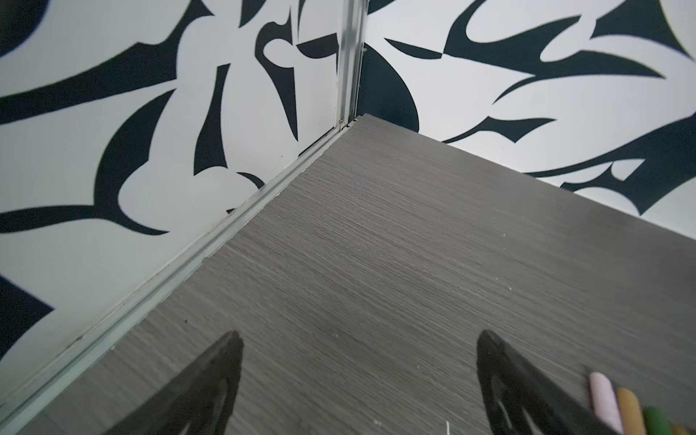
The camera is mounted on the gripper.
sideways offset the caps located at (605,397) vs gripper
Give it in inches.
Right by 7.7 inches
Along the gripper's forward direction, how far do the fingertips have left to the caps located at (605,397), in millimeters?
44 millimeters
